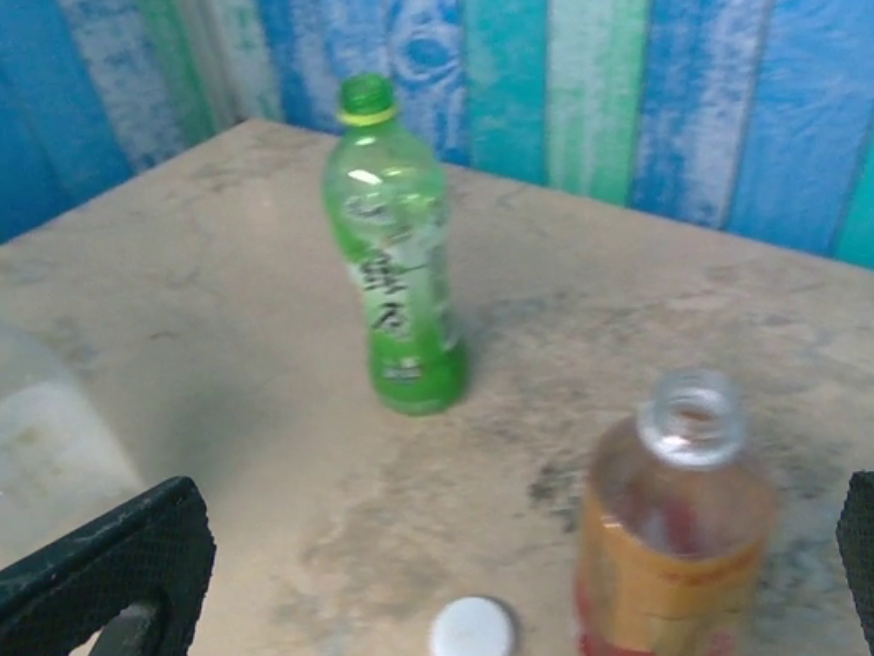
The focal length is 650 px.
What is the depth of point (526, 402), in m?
0.44
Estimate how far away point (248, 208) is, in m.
0.66
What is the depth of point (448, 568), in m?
0.35
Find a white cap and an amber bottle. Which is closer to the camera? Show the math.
White cap: pixel (475, 636), depth ≈ 31.5 cm
Amber bottle: pixel (675, 560), depth ≈ 21.1 cm
Compare the depths: 21.1 < 31.5
Answer: amber bottle
